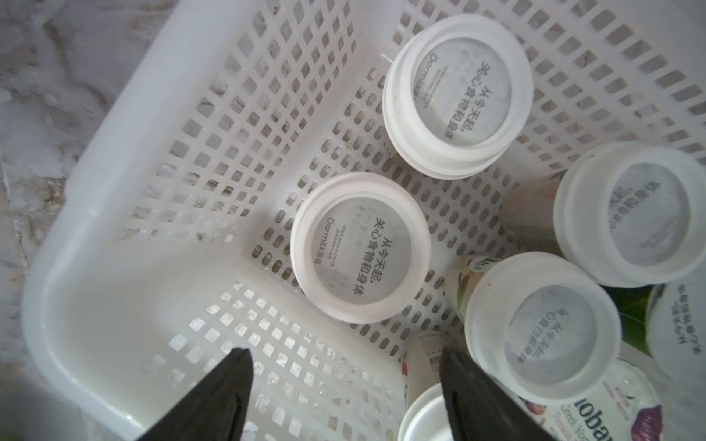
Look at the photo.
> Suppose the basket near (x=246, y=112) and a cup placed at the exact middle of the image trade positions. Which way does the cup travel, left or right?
left
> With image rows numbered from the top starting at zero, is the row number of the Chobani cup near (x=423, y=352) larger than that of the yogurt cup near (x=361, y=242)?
yes
